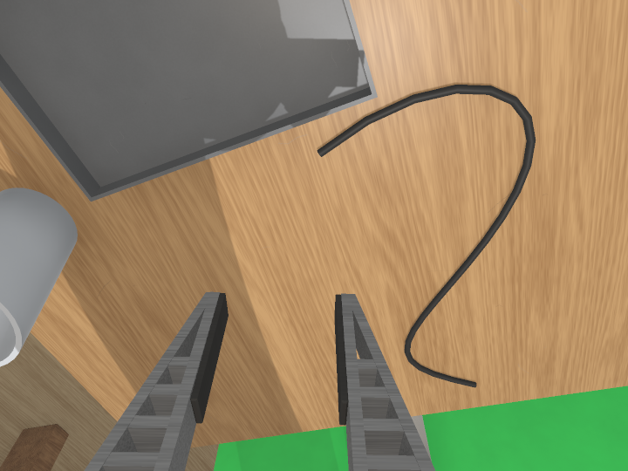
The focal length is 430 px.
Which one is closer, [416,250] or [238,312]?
[416,250]

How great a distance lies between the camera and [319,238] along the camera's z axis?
279mm

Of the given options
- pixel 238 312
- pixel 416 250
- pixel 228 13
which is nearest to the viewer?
pixel 228 13

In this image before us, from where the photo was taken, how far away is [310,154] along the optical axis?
9.65 inches

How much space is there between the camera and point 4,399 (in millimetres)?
1803

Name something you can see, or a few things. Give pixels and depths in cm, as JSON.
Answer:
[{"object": "tray", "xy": [174, 78], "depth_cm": 21.9}]

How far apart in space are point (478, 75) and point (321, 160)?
93 mm

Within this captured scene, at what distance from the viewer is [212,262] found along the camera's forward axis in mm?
292

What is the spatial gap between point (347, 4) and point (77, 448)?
242.7 cm

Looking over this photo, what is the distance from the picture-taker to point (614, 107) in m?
0.23

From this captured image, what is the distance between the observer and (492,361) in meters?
0.35

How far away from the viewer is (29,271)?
0.22 m

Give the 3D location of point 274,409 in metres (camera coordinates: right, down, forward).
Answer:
(-0.036, 0.160, 0.391)

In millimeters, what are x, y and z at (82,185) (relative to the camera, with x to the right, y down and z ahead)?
(-132, -28, 242)

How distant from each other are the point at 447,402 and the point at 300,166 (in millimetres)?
263

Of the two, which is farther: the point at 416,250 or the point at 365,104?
the point at 416,250

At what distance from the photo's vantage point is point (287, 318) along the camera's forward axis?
323 mm

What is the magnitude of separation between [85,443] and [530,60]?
2.38m
